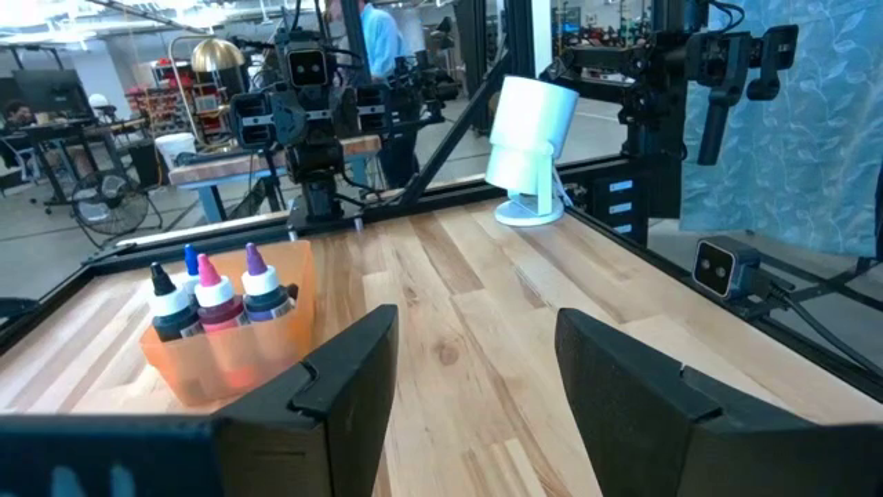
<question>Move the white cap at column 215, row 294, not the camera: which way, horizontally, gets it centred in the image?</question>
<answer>right</answer>
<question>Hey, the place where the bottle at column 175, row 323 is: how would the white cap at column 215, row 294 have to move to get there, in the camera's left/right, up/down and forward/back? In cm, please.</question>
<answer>left: 3.1 cm, then down: 2.3 cm, then back: 0.2 cm</answer>
